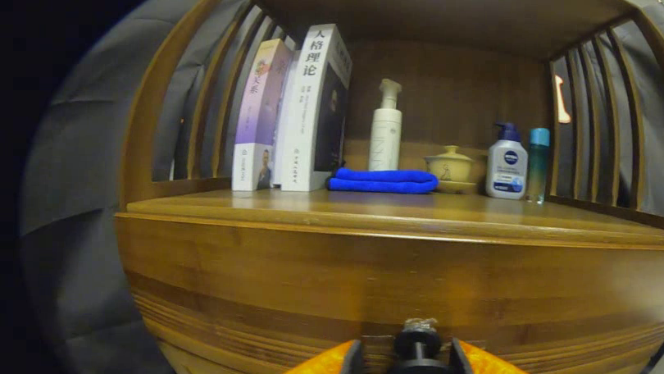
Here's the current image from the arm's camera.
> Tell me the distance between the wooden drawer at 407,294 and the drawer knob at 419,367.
45 mm.
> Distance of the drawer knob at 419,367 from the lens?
93 mm.
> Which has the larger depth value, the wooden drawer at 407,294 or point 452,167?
Point 452,167.
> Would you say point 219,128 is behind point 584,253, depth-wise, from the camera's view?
Yes.
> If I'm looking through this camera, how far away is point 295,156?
325 mm.
